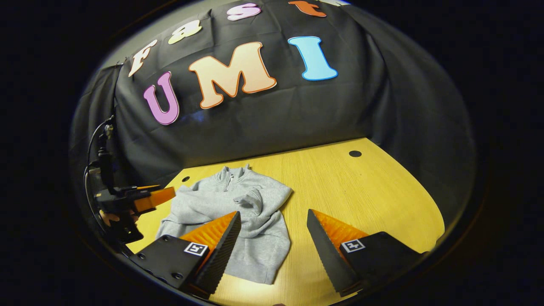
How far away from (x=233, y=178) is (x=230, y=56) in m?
0.626

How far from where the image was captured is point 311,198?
35.5 cm

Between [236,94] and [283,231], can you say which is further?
[236,94]

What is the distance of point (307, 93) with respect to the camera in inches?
20.63

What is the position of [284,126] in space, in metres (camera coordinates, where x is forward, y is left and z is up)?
(0.601, -0.056, 0.151)

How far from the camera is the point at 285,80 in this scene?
0.506 m

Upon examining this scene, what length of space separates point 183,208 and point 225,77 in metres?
0.619

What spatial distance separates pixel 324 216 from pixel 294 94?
0.558 meters

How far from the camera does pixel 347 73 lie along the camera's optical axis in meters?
0.451

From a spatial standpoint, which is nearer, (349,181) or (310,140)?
(349,181)

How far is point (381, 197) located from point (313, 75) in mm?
586

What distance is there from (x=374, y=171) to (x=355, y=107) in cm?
36.2

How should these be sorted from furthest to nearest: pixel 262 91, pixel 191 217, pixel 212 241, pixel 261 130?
1. pixel 261 130
2. pixel 262 91
3. pixel 191 217
4. pixel 212 241

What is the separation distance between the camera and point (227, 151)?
0.672 meters

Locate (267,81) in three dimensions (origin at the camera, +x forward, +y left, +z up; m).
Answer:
(0.511, 0.022, 0.367)

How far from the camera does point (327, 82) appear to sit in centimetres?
48.9

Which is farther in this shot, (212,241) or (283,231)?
(283,231)

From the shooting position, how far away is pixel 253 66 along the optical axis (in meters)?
0.475

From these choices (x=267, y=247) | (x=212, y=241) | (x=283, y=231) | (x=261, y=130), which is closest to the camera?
(x=212, y=241)

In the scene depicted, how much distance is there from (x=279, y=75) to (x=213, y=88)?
305 mm

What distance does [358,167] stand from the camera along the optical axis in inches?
16.31

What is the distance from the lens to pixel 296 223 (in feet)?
0.952

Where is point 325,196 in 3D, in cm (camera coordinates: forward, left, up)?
(34.6, -15.0, -12.8)
